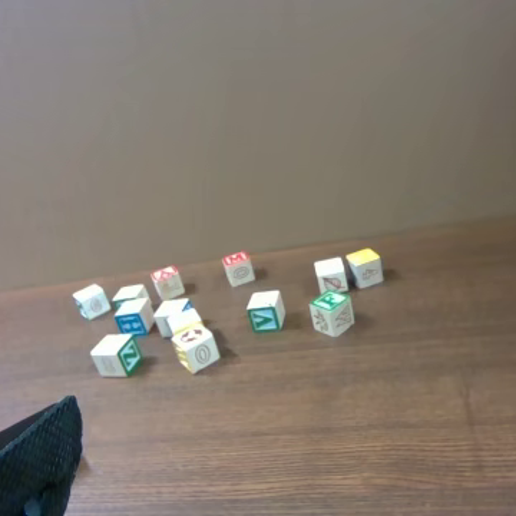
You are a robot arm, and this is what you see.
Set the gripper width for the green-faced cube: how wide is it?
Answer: 4.1 cm.
